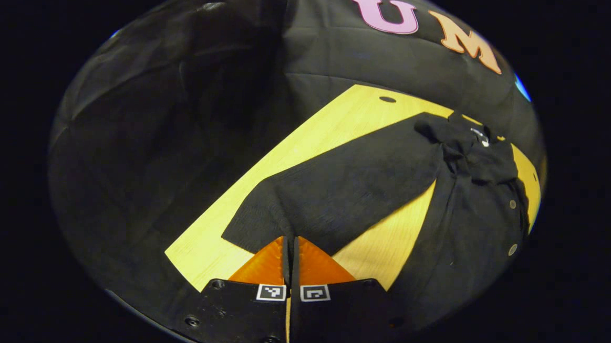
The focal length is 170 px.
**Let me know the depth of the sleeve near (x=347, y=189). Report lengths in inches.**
I'd say 7.2 inches.

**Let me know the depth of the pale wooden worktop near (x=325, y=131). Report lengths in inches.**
I'd say 11.0 inches.

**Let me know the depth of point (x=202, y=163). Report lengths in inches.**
I'd say 16.5 inches.

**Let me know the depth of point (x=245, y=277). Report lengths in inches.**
I'd say 2.8 inches.

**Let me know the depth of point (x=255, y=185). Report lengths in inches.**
I'd say 7.8 inches.

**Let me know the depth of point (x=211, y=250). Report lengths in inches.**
I'd say 5.2 inches.

